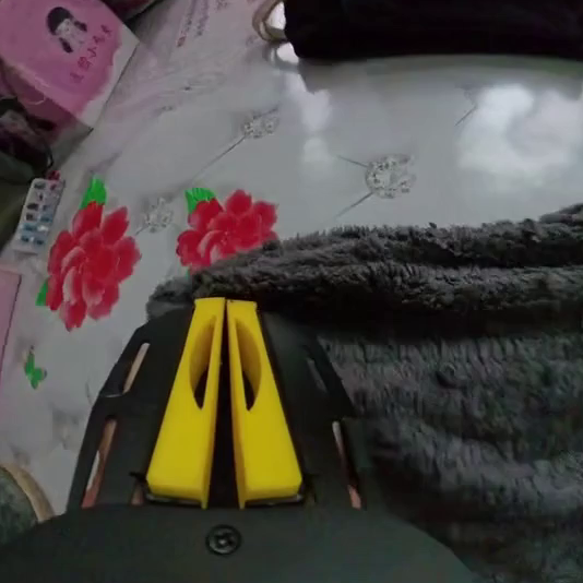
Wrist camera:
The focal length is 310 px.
Q: please estimate depth for point <91, 107>
Tell me briefly.
A: Looks like 27.7 cm.
Q: How far does point <30, 501> sit from point <91, 107>? Tell me briefly.
A: roughly 43.7 cm
Q: distance from camera to point <344, 194>? Tell me briefly.
A: 18.8 cm, roughly.
Q: the depth at point <86, 330>? Tell me briefly.
A: Looks like 21.6 cm.
